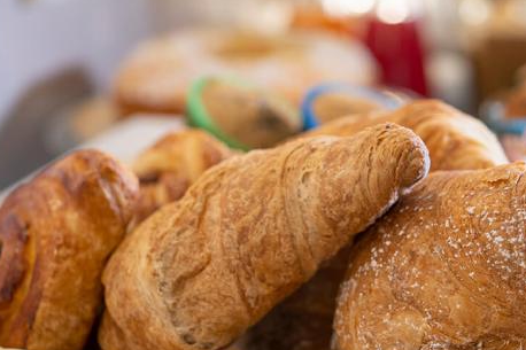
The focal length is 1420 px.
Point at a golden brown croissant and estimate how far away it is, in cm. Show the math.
Location: (248, 241)
Edges: (99, 340), (411, 133)
Size in pixels = sqrt((411 - 99)**2 + (340 - 133)**2) = 374 px
Actual size ~ 12.5 cm
Distance from the camera = focal length * actual size / size in pixels = 1420 * 12.5 / 374 = 47.5 cm
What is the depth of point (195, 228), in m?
0.481
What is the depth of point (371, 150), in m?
0.457
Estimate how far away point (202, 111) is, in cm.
66.0
